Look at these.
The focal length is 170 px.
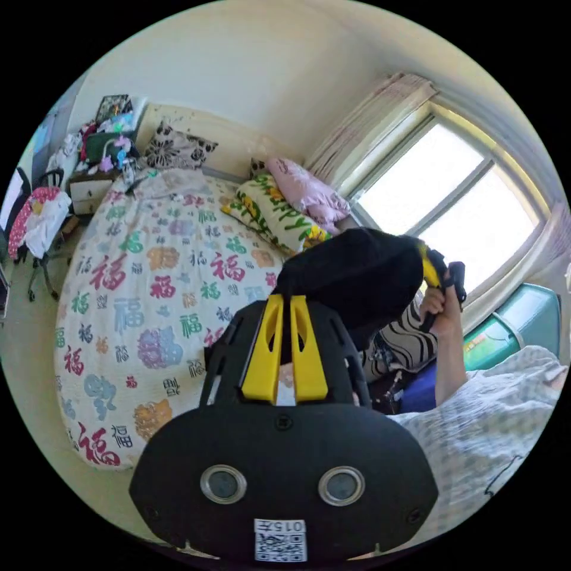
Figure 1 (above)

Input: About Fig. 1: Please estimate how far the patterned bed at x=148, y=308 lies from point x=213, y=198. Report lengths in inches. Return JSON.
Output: {"estimate_in": 35.2}
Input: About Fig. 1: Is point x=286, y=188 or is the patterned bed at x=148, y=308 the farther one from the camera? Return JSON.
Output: {"estimate": "point x=286, y=188"}
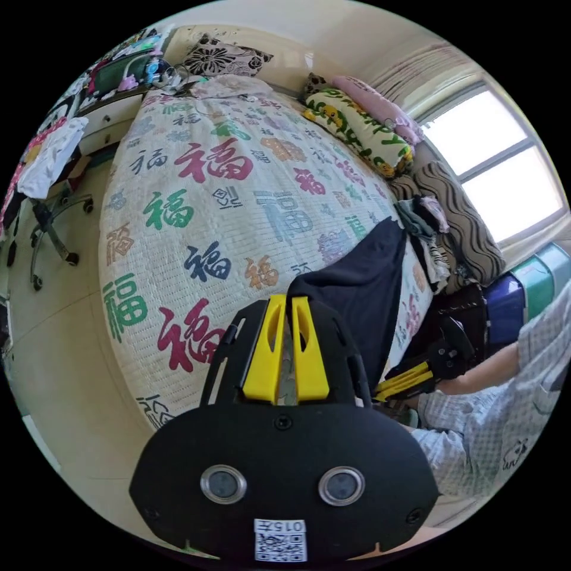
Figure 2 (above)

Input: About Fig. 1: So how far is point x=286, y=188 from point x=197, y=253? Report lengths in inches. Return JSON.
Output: {"estimate_in": 28.0}
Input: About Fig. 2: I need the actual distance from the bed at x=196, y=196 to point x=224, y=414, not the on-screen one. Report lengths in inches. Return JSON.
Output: {"estimate_in": 13.2}
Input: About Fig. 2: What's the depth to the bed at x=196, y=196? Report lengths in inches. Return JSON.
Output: {"estimate_in": 10.0}
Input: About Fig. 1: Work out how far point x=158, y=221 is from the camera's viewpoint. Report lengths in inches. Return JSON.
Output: {"estimate_in": 26.8}
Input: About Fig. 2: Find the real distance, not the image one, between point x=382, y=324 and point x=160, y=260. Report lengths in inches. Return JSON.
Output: {"estimate_in": 19.3}
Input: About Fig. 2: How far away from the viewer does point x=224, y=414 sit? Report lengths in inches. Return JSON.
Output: {"estimate_in": 1.8}
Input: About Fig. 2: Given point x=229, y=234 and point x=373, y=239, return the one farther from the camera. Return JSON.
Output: {"estimate": "point x=373, y=239"}
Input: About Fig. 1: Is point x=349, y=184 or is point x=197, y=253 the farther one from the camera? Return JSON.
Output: {"estimate": "point x=349, y=184"}
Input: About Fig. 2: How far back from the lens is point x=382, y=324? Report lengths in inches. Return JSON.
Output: {"estimate_in": 15.2}
